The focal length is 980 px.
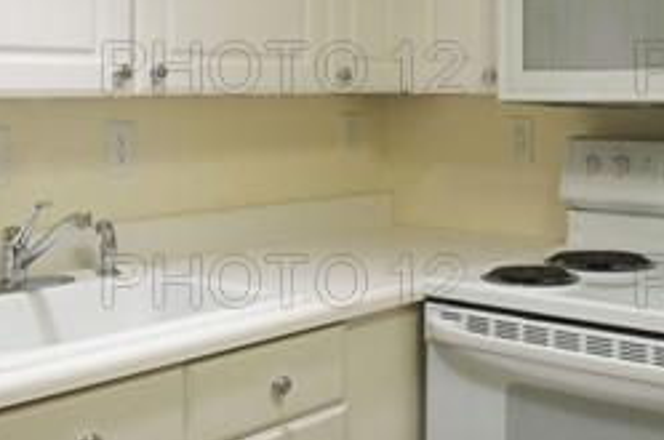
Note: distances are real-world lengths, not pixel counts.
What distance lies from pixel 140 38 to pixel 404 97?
1.17 m

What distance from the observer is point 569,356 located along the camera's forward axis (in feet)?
5.99

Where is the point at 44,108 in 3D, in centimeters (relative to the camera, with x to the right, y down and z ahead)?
(-61, -24, 208)

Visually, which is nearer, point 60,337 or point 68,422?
point 68,422

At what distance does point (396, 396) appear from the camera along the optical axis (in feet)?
6.74

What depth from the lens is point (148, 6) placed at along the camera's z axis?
1937mm

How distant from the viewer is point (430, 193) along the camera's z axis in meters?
2.90

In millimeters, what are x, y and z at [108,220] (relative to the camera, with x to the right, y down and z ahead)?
(-498, -3, 2210)

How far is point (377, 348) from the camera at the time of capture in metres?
1.99

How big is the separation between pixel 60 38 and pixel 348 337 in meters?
0.78

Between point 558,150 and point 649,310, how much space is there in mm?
921

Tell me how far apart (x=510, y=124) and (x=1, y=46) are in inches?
57.5

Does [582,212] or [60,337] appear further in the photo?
[582,212]

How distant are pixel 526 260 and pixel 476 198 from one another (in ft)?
1.67

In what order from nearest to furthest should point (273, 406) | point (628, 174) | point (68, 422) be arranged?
point (68, 422), point (273, 406), point (628, 174)

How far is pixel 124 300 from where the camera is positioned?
6.73 feet

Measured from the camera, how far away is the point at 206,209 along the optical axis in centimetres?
244

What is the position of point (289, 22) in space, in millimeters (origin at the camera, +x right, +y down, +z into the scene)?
(-99, -459, 2251)

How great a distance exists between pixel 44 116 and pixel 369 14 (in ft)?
2.80

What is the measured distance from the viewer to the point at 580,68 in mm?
2085

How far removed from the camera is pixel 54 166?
2117 mm

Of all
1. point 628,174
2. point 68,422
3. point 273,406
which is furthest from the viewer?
point 628,174

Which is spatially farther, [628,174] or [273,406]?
[628,174]
